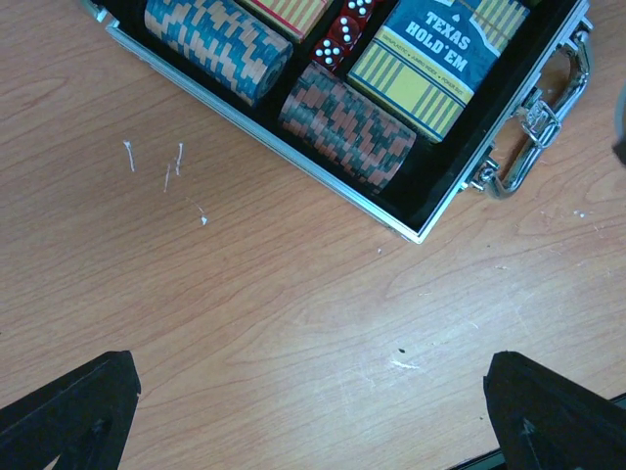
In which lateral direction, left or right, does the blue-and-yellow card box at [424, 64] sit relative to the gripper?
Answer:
Right.
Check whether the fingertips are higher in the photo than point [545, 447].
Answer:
Yes.
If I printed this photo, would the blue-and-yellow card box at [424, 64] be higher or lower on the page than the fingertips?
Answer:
Higher.
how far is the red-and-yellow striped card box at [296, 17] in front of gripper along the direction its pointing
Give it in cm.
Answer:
Around 16.8cm.
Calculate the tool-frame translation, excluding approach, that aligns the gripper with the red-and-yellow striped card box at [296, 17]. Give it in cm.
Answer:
0.9cm to the left, 9.3cm up.
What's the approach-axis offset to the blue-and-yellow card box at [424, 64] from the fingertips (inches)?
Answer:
Around 6.4in.
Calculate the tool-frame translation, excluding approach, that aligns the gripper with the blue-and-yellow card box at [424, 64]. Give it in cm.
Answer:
6.3cm to the right, 7.0cm up.
